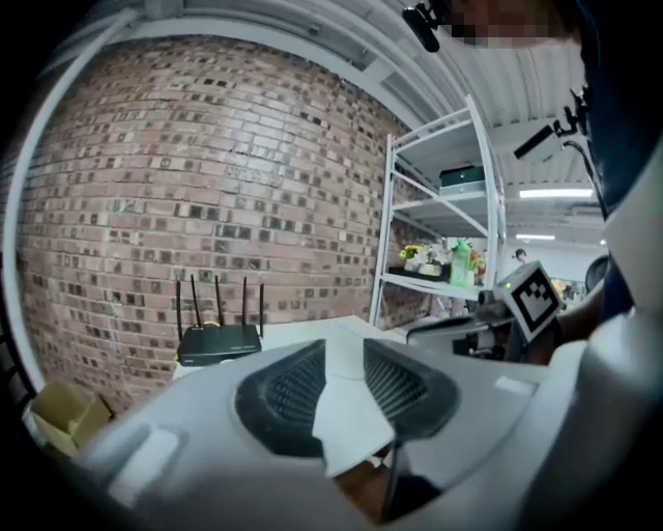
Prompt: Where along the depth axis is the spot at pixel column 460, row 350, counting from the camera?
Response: Approximately 5.2 inches.

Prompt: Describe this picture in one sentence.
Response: A wide-angle view from a gripper shows its two dark ribbed fingers in front of a white surface, with a black router by a brick wall, a white shelf unit to the right, and part of a person at the right edge.

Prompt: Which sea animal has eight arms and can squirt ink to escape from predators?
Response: An octopus

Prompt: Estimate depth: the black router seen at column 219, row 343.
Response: Approximately 14.2 inches.

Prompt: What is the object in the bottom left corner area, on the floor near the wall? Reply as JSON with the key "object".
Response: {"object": "open cardboard box"}

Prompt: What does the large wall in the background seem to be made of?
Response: It seems to be made of brick.

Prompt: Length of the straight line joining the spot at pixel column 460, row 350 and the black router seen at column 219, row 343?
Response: Approximately 21.7 inches.

